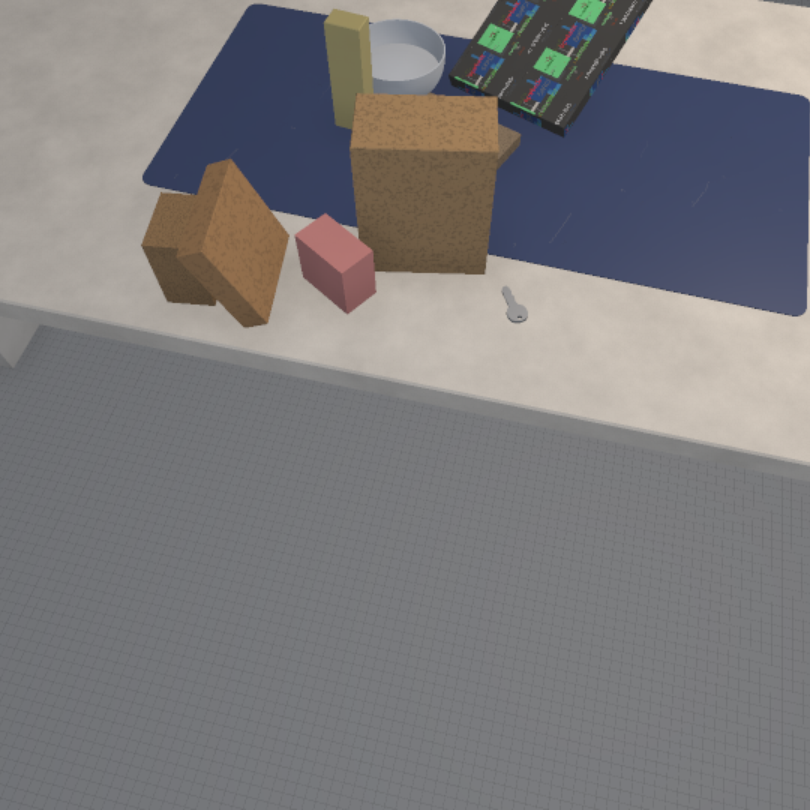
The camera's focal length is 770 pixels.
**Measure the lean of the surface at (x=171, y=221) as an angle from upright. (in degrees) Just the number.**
90

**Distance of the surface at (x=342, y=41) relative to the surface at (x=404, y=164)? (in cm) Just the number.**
20

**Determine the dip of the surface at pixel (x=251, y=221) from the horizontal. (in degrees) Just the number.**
68

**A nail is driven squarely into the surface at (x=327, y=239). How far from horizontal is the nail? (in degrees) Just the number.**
90

